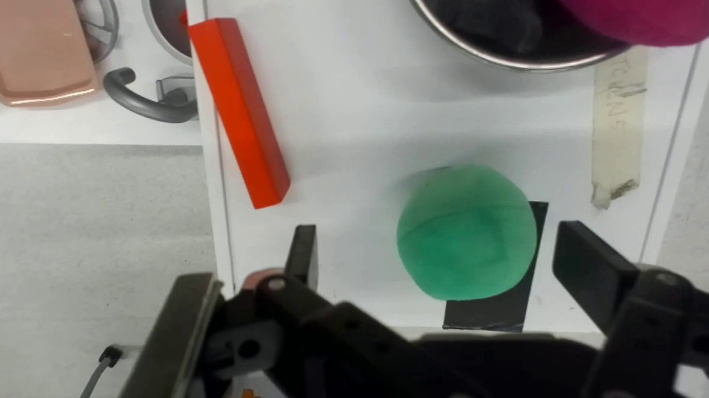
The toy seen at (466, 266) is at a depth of 193mm.
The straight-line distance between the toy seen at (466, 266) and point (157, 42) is 565mm.
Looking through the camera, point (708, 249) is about 1100mm away.
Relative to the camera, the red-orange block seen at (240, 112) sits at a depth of 202mm.
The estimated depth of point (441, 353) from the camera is 83mm.
